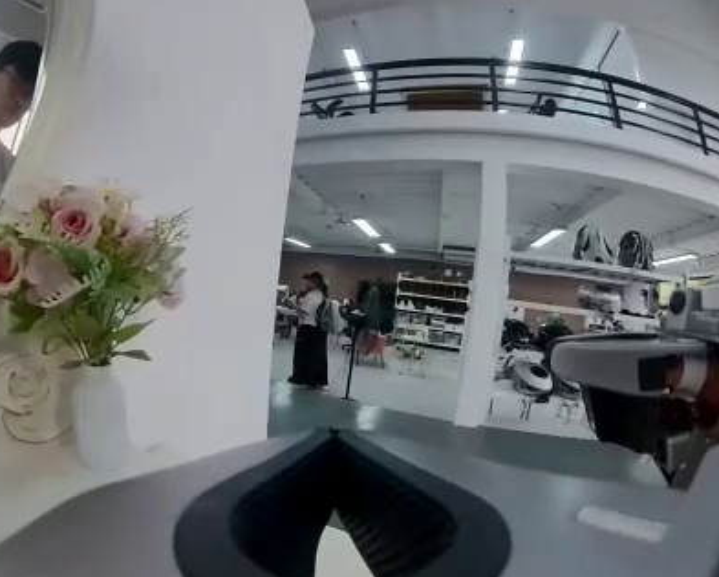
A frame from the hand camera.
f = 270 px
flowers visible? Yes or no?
yes
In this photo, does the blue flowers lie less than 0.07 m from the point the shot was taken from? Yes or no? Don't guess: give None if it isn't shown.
None
